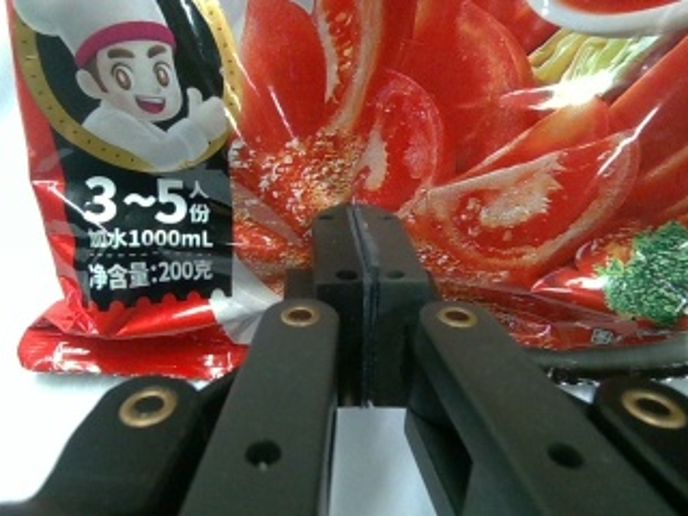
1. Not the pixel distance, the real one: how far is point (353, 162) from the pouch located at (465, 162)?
About 2.5 centimetres.
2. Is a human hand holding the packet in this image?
No, it is not.
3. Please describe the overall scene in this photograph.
A glossy, mostly red food packet printed with tomatoes, broccoli and a cartoon chef lies on a pale surface. A black gripper with brass-coloured fittings at its joints extends from the bottom of the view, with its jaws closed together in front of the packet.
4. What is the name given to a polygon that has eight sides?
A polygon with eight sides is called an octagon.
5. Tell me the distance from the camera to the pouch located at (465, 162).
About 10.6 centimetres.
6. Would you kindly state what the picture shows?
The picture shows a black robotic gripper positioned over a shiny red food packet with printed images of vegetables and a cartoon chef.
